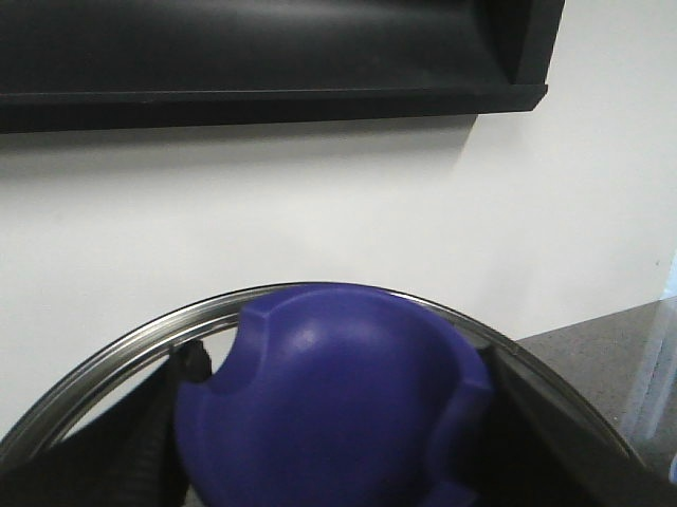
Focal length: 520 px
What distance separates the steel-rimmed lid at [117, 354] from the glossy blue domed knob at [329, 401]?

About 90 mm.

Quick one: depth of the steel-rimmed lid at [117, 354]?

The camera is 166 mm from the steel-rimmed lid at [117, 354].

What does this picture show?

A dark blue knob fills the lower middle of the view in front of a round, metal-rimmed lid, with a white wall and a black overhanging shape behind.

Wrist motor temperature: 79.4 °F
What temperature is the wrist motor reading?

The wrist motor is reading 79.4 °F.

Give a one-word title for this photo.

Lid

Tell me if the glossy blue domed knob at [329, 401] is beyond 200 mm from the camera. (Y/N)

N

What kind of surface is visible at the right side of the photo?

A grey-brown speckled countertop

